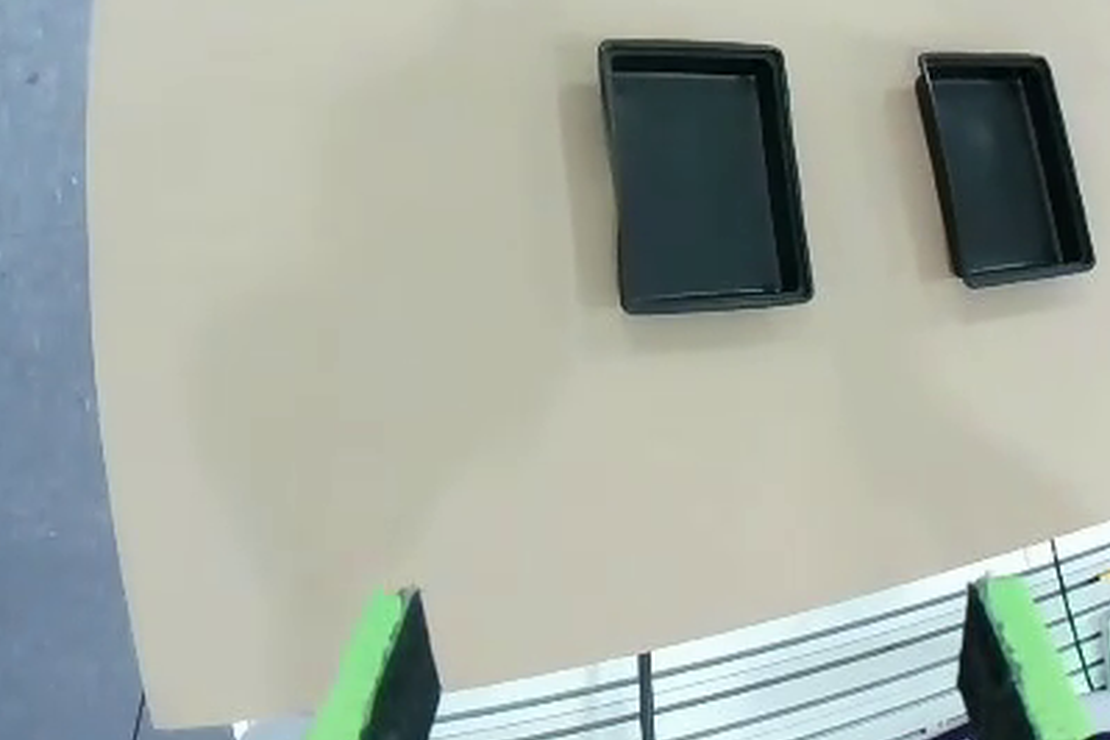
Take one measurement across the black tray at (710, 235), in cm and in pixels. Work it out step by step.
Physical span ≈ 13.0 cm
Opposite edges: (615, 181), (795, 165)
Apparent span = √((795 - 615)² + (181 - 165)²) = 181 px
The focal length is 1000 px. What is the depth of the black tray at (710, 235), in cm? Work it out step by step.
Distance from the camera = focal length × physical span / apparent span = 1000 × 13.0 / 181 = 71.8 cm
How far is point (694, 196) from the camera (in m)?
0.703
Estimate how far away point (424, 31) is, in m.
0.650
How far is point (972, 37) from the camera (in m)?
0.821
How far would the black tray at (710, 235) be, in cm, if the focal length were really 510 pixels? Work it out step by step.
Distance from the camera = focal length × physical span / apparent span = 510 × 13.0 / 181 = 36.6 cm
